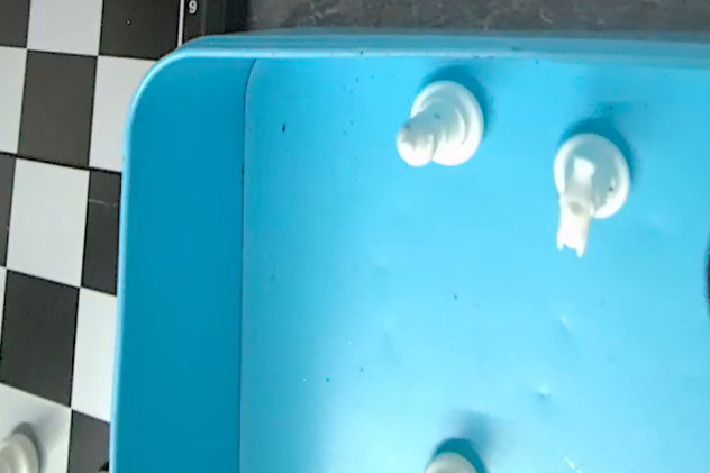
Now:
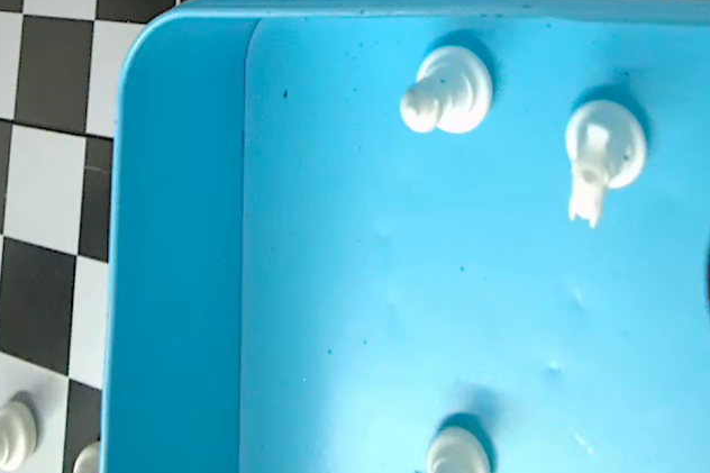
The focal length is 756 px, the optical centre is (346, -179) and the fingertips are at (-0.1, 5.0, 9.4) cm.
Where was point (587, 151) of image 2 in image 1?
[574, 183]
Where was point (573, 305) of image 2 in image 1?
[562, 331]
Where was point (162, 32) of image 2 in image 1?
[169, 69]
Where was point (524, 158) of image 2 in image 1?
[513, 190]
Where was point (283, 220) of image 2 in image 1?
[282, 251]
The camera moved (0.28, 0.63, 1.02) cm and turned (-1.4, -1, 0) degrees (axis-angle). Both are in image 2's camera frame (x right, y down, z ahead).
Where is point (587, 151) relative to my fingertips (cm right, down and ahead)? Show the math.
Match in image 1: (574, 183)
Lens distortion: small, but non-square pixels can throw off triangulation
Depth by eye ≈ 15.6 cm
Right of the camera ≈ 5.0 cm
Down from the camera ≈ 6.4 cm
From the fingertips = (right, down, depth) − fingertips = (5.0, 6.4, 15.6) − (-0.1, 5.0, 9.4) = (5.1, 1.4, 6.2) cm
Would closing now pinch that exact spot? no
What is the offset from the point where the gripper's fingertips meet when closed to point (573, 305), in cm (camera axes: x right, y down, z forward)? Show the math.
Match in image 1: (562, 331)
Lens distortion: small
Without the rotation = (562, 331) rotated by (1.4, 1, 0) degrees = (573, 307)
Parallax in y = 307 − 305 = 2 px, too small to triangulate
Depth by eye ≈ 17.9 cm
Right of the camera ≈ 5.4 cm
Down from the camera ≈ 10.7 cm
From the fingertips = (right, down, depth) − fingertips = (5.4, 10.7, 17.9) − (-0.1, 5.0, 9.4) = (5.5, 5.7, 8.5) cm
Would closing now pinch that exact spot? no
